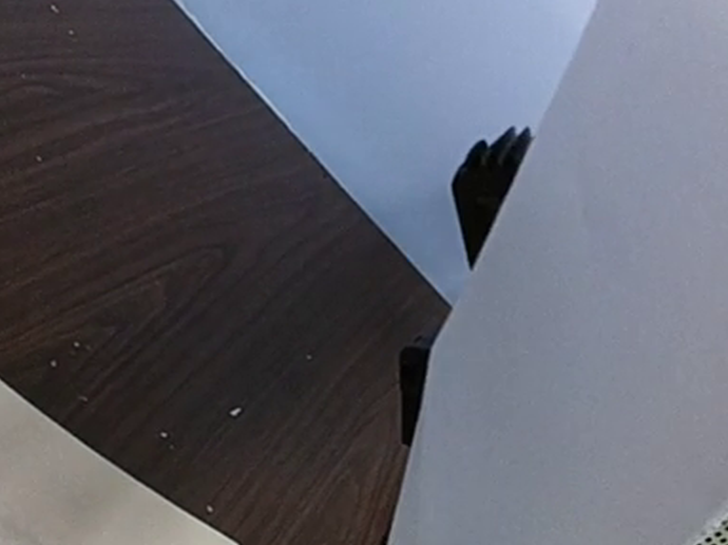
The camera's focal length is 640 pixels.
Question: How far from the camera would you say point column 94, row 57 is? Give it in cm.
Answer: 52.8

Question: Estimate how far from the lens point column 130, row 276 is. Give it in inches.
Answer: 16.2

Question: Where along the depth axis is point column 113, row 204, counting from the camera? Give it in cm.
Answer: 43.9

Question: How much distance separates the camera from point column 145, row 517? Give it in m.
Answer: 0.308

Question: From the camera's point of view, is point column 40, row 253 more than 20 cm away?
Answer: Yes.

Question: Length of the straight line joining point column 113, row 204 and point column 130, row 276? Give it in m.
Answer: 0.063

